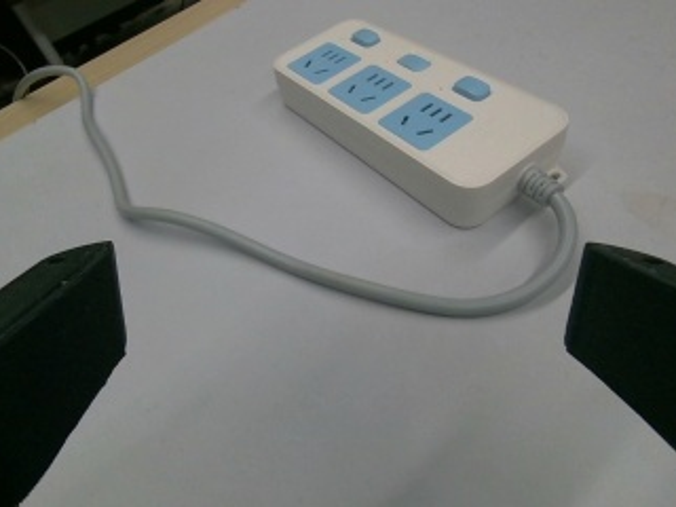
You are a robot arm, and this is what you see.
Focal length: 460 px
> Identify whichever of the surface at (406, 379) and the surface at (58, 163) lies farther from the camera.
The surface at (58, 163)
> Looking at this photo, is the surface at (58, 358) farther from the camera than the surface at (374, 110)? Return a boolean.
False
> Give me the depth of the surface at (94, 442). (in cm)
18.3 centimeters
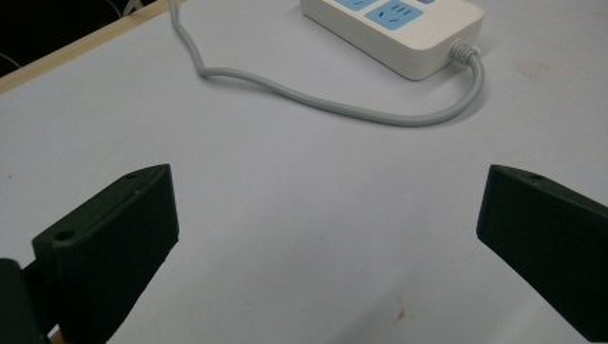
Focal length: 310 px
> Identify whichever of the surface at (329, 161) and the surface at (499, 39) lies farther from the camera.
The surface at (499, 39)
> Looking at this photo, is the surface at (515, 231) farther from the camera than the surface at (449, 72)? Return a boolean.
False
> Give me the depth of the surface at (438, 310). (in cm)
15.0 centimeters
